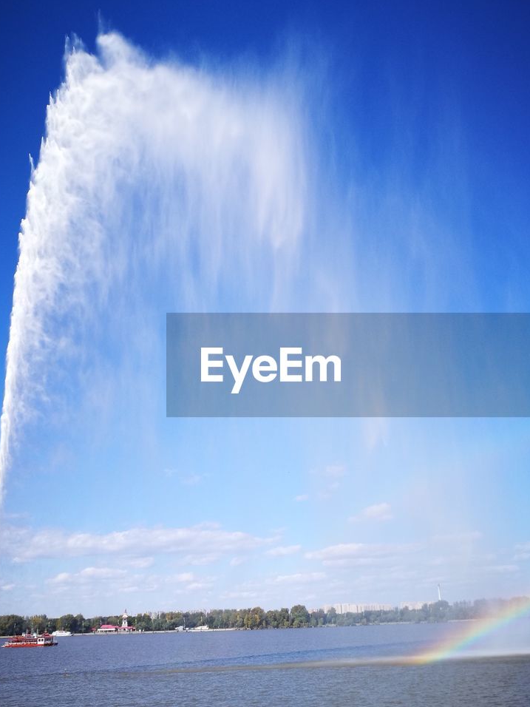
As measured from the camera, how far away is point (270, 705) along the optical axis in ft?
168

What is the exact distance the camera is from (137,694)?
206 ft

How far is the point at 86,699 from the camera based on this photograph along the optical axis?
6004 centimetres

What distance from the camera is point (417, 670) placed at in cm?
7519

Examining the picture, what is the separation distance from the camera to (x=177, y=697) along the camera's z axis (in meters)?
58.4

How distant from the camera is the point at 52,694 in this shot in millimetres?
66369

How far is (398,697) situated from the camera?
2049 inches

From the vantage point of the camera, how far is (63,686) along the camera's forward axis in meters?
73.6

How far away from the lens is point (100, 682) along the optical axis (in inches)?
3041
